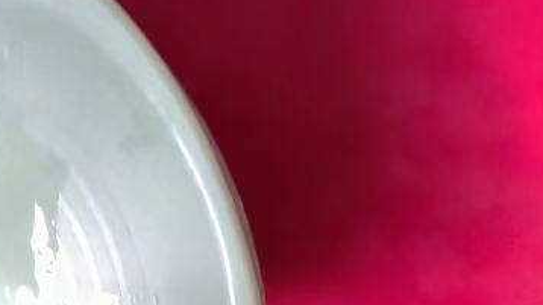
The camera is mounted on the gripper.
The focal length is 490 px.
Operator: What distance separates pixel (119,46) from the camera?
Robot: 118 millimeters
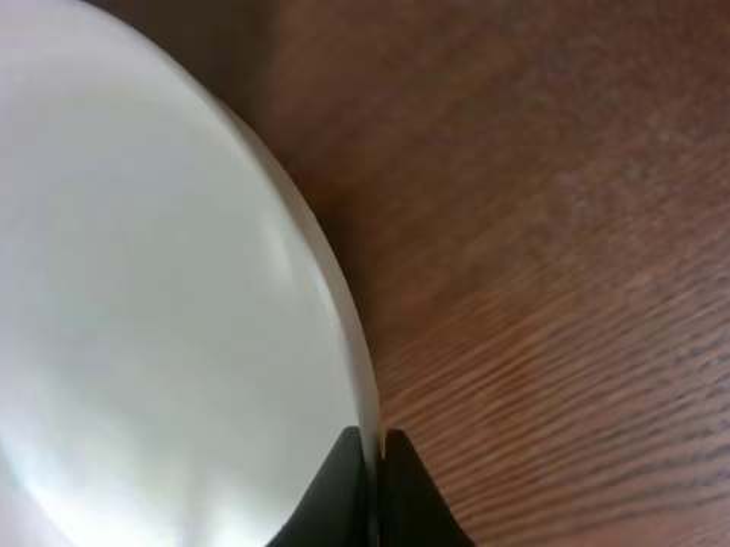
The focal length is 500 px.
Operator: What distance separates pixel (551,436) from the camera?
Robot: 142 millimeters
